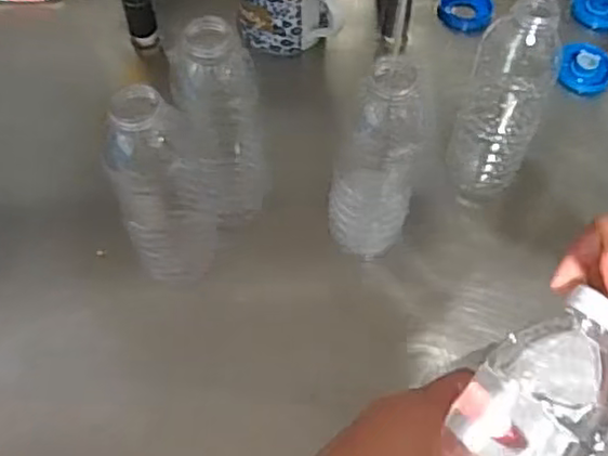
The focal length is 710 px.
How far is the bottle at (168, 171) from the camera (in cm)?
49.4
